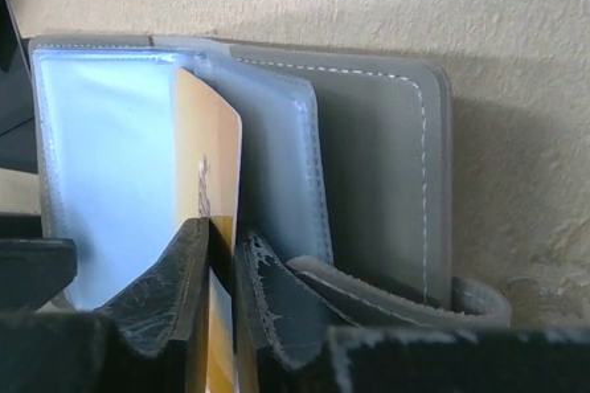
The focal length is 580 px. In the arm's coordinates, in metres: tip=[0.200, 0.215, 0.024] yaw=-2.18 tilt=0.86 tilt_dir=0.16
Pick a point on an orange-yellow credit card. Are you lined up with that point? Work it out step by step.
Orange-yellow credit card: at (207, 121)
Where the gripper would land, going straight down: (266, 217)
Error right in the image ≈ -0.004 m
Error up in the image ≈ 0.032 m
Image right, in the arm's axes = (cos(yaw), sin(yaw)) = (cos(-2.18), sin(-2.18)) = (-0.572, -0.820)
Image up, in the arm's axes = (-sin(yaw), cos(yaw)) = (0.820, -0.572)
Move = error right * image right + error up * image up = -0.004 * (-0.572, -0.820) + 0.032 * (0.820, -0.572) = (0.029, -0.015) m
Goal = tip + move = (0.200, 0.215) + (0.029, -0.015) = (0.229, 0.200) m
Distance to move = sqrt(0.029^2 + (-0.015)^2) = 0.033 m
Lined up (within 0.02 m)? 0.033 >= 0.02, so no
